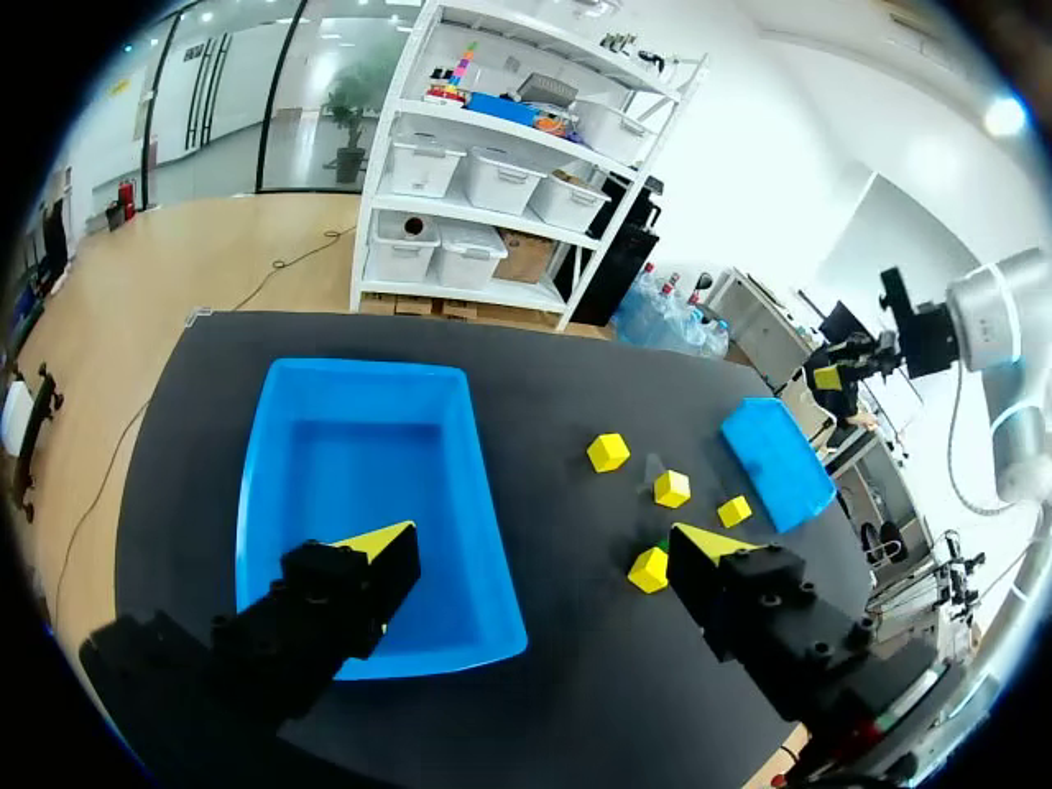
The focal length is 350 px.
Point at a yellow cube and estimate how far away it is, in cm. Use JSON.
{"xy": [609, 452], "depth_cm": 36.0}
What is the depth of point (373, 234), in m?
1.181
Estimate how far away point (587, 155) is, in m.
1.168
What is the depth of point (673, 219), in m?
1.913
